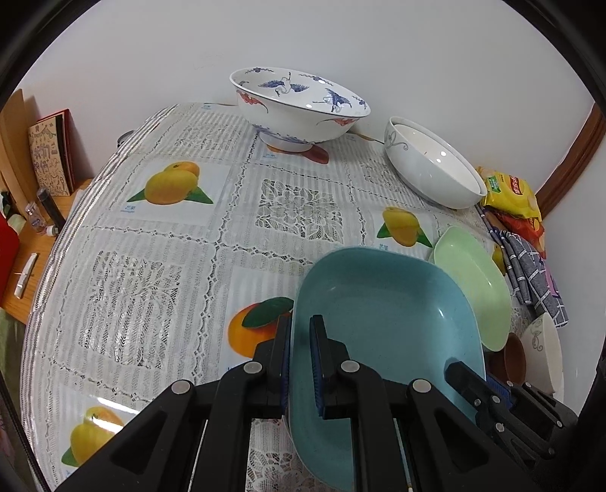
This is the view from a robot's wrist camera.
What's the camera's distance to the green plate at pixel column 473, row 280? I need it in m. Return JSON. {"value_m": 0.246}
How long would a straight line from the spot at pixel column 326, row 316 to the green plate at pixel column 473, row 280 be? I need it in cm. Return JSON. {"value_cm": 23.8}
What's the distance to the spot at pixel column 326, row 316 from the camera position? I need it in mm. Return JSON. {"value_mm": 142}
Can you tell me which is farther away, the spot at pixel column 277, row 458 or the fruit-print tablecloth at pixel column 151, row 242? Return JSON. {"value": "fruit-print tablecloth at pixel column 151, row 242"}
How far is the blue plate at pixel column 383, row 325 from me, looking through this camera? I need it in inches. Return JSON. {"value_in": 5.8}
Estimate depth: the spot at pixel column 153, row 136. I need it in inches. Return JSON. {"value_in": 9.1}
